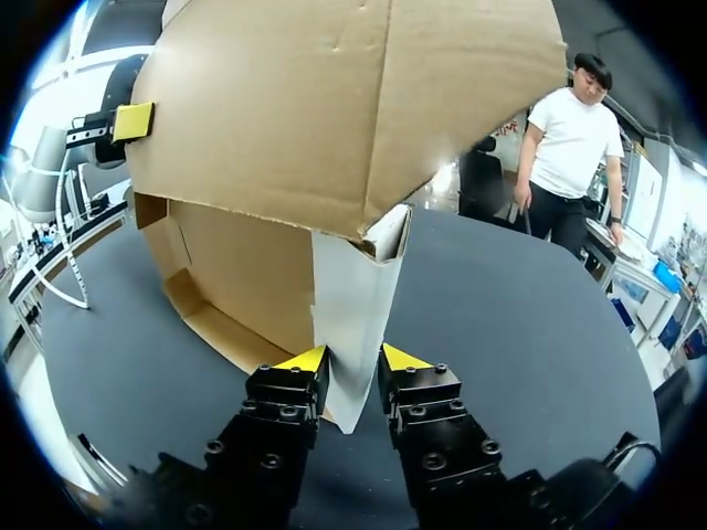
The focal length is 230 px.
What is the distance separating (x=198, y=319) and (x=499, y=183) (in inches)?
79.81

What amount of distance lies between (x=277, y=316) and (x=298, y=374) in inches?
3.51

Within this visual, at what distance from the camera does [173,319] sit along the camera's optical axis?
7.40 inches

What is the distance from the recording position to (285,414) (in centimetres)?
6.1

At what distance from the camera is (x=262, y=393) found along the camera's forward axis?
0.231 feet

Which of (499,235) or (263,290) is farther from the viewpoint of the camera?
(499,235)

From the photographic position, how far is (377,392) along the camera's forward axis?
152 millimetres

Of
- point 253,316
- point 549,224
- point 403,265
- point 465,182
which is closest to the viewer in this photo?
point 253,316

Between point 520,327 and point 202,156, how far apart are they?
30.2 cm

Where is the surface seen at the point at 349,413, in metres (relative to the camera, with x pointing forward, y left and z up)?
(0.109, 0.003, -0.082)

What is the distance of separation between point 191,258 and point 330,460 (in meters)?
0.204

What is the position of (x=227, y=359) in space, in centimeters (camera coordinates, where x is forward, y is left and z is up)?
(16.3, 10.8, -7.9)

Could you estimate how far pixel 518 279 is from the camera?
0.289m

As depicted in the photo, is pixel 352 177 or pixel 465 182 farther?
pixel 465 182

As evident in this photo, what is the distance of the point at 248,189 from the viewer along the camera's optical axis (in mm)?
62

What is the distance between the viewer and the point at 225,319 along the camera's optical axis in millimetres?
197

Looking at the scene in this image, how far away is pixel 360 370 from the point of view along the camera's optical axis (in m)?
0.091

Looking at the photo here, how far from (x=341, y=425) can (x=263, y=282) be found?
4.27 inches

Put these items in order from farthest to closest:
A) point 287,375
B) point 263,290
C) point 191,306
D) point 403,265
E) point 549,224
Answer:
1. point 549,224
2. point 403,265
3. point 191,306
4. point 263,290
5. point 287,375

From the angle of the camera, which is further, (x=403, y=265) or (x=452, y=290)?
(x=403, y=265)

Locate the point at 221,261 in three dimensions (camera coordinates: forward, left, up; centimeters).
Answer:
(16.2, 10.6, 0.3)

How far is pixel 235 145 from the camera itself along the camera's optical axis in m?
0.058

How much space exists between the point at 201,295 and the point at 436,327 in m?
0.244
